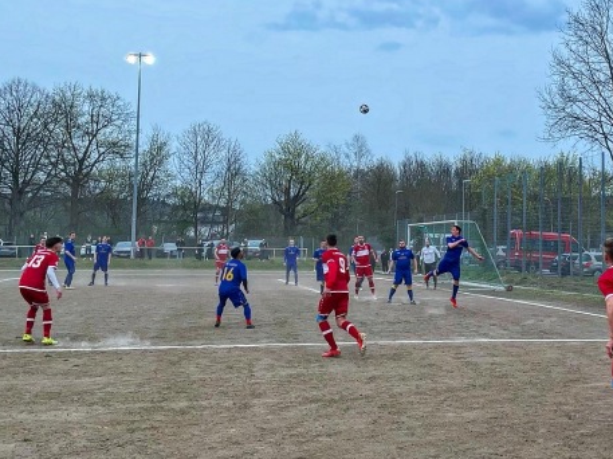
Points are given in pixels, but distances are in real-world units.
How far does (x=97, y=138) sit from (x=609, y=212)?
46.5 metres

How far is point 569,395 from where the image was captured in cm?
886

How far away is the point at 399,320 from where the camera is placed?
1768cm

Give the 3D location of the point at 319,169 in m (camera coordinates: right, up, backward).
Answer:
(1.20, 5.33, -72.50)

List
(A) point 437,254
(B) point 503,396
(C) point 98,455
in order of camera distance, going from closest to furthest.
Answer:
1. (C) point 98,455
2. (B) point 503,396
3. (A) point 437,254

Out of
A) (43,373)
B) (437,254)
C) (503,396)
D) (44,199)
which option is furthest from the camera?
(44,199)

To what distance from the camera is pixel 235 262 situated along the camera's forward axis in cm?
1608

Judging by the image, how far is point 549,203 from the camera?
29205 mm

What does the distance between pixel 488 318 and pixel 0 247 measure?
47.5 m

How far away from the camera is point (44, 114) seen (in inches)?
2454

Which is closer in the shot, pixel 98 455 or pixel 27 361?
pixel 98 455

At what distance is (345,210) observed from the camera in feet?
243

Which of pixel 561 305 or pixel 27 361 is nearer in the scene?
pixel 27 361

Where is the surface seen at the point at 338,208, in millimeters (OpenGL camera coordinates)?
(2929, 1889, -73731)

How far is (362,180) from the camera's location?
76.0 metres

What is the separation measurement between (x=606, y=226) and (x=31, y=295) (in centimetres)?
1846

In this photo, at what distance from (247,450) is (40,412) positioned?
2.59 metres

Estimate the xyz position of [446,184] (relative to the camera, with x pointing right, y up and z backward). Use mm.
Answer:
(12947, 4166, -74934)

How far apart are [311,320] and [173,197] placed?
174 ft

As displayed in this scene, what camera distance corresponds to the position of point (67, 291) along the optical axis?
27.7 metres

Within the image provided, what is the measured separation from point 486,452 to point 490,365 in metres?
4.61

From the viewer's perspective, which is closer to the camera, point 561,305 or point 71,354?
point 71,354

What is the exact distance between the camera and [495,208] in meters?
33.1
